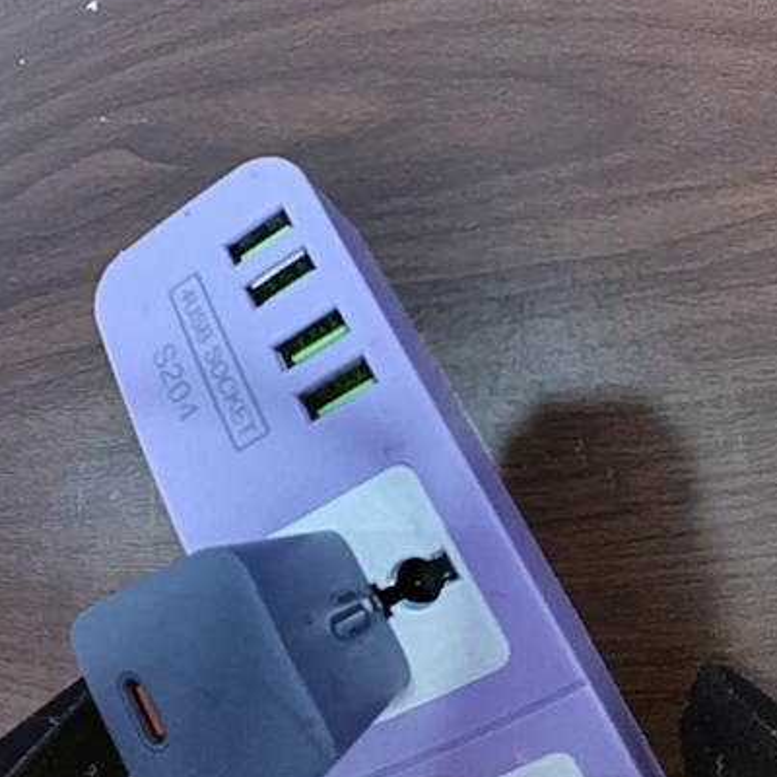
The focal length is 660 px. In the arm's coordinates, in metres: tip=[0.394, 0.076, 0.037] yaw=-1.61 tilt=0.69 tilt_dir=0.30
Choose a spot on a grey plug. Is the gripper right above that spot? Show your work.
Grey plug: at (241, 694)
Where the gripper would land: (406, 721)
Gap right in the image ≈ -0.007 m
Gap up in the image ≈ 0.014 m
Image right, in the arm's axes = (cos(yaw), sin(yaw)) = (cos(-1.61), sin(-1.61)) = (-0.039, -0.999)
Image up, in the arm's axes = (-sin(yaw), cos(yaw)) = (0.999, -0.039)
Move = gap right · image right + gap up · image up = -0.007 · (-0.039, -0.999) + 0.014 · (0.999, -0.039) = (0.014, 0.006) m
New position = tip + move = (0.394, 0.076) + (0.014, 0.006) = (0.408, 0.082) m
Length of the move = √(0.014² + 0.006²) = 0.015 m
Lined up (within 0.02 m)? 0.015 < 0.02, so yes
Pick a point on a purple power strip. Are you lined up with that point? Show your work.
Purple power strip: at (350, 412)
Where the gripper would land: (406, 721)
Gap right in the image ≈ -0.006 m
Gap up in the image ≈ 0.049 m
Image right, in the arm's axes = (cos(yaw), sin(yaw)) = (cos(-1.61), sin(-1.61)) = (-0.039, -0.999)
Image up, in the arm's axes = (-sin(yaw), cos(yaw)) = (0.999, -0.039)
Move = gap right · image right + gap up · image up = -0.006 · (-0.039, -0.999) + 0.049 · (0.999, -0.039) = (0.049, 0.004) m
New position = tip + move = (0.394, 0.076) + (0.049, 0.004) = (0.443, 0.080) m
Length of the move = √(0.049² + 0.004²) = 0.049 m
Lined up (within 0.02 m)? 0.049 ≥ 0.02, so no
